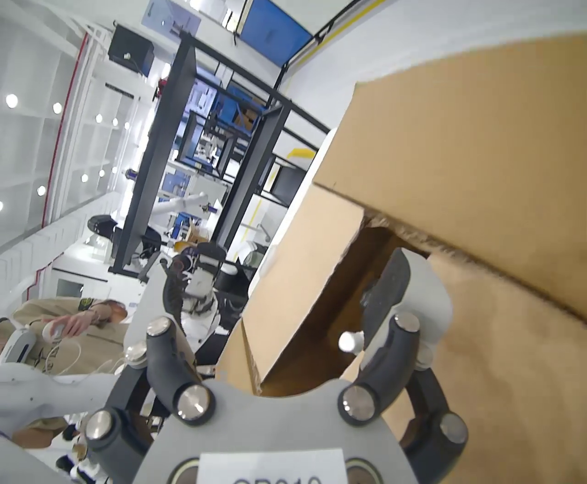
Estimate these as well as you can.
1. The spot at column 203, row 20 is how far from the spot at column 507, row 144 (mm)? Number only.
4362
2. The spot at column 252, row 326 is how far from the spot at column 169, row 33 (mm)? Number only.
4342
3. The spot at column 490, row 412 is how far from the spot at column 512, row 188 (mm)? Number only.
102
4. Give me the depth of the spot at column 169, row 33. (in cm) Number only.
287.5
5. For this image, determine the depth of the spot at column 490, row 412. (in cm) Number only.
8.9
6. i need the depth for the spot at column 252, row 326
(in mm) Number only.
314
